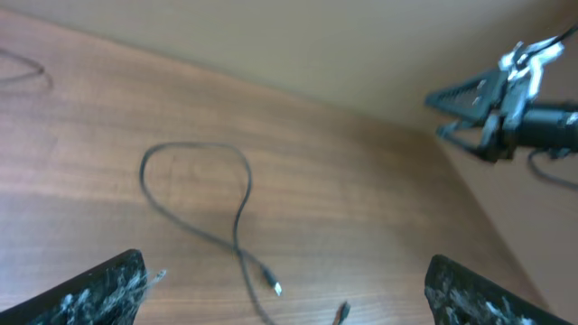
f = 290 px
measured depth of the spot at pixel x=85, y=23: 57.5 centimetres
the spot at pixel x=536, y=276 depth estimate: 80.0 centimetres
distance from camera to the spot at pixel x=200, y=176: 50.5 centimetres
